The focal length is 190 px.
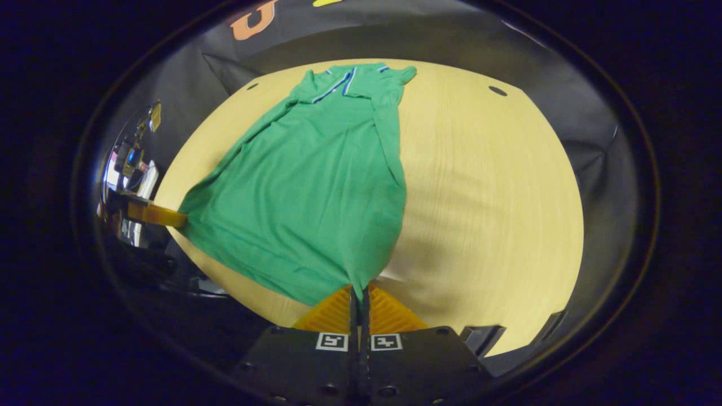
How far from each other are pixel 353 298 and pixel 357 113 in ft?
0.833

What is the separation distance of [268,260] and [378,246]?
0.405 ft

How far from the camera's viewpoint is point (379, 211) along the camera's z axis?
0.169 metres

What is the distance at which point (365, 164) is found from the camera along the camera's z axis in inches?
7.70

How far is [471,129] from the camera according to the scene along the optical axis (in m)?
0.188

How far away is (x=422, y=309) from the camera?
134 mm

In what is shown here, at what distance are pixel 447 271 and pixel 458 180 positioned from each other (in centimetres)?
10.2

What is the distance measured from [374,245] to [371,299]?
0.061 m

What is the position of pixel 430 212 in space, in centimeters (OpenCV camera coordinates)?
(6.4, 0.5, 15.8)

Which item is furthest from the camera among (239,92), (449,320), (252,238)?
(239,92)

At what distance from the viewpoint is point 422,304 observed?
135 mm

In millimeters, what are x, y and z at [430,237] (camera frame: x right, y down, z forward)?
(62, 30, 151)

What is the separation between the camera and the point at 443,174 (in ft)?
0.552

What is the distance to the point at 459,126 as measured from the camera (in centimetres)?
19.1

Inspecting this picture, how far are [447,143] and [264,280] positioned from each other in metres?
0.275

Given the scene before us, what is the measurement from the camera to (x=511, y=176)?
162 mm

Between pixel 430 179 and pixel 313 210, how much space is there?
0.409 ft

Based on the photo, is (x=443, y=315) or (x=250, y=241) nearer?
(x=443, y=315)

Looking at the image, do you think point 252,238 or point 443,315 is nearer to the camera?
point 443,315

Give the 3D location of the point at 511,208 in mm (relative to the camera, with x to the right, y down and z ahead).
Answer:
(168, 1, 150)

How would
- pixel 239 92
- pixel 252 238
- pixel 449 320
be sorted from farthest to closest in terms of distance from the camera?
pixel 239 92
pixel 252 238
pixel 449 320

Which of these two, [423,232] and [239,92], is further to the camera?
[239,92]

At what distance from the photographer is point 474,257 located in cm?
13.9
